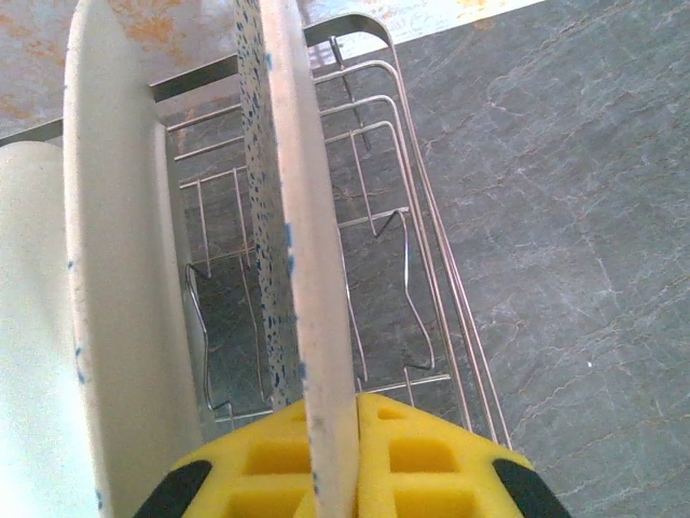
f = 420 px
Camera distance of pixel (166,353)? About 99 millimetres.
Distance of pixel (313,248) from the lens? About 55 millimetres.
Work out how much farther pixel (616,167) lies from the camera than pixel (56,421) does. About 136 millimetres.
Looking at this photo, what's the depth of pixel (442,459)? About 69 millimetres.
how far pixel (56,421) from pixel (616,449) About 289 millimetres.
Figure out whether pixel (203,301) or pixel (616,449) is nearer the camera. Pixel (616,449).
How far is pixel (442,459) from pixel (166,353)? About 67 millimetres.
